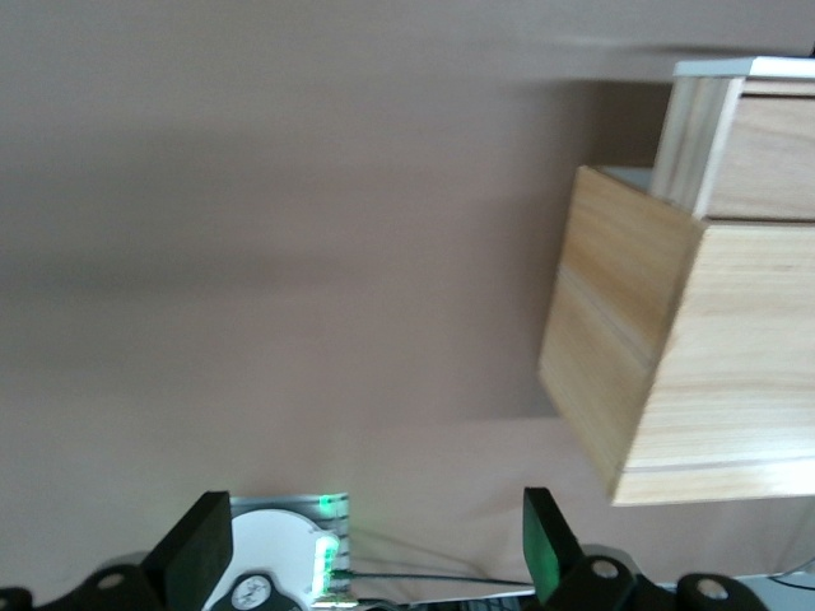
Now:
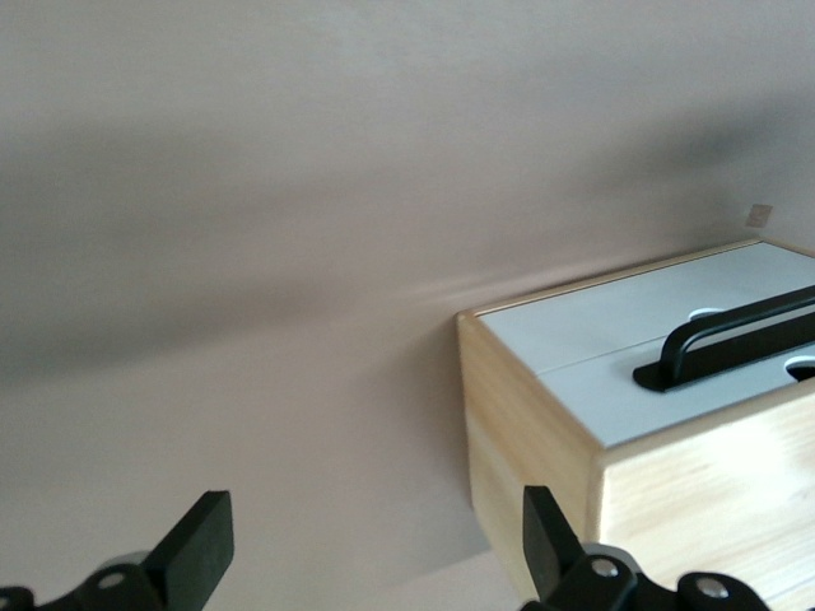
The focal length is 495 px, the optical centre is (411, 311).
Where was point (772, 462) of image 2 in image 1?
out of view
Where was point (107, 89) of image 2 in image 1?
out of view
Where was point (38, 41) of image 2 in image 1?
out of view
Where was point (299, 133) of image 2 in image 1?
out of view
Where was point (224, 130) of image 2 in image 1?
out of view
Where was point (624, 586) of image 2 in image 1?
on the gripper
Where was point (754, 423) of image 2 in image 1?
out of view
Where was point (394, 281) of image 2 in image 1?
[535, 115]
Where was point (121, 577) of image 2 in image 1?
on the gripper
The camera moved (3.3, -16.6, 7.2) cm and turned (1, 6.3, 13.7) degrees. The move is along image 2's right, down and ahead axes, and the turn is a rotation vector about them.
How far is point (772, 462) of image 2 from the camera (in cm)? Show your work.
Match in image 1: out of view, so can't triangulate
Depth by eye ≈ 29.8 cm
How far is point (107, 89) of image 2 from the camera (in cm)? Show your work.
Match in image 1: out of view, so can't triangulate
Depth by eye ≈ 28.9 cm
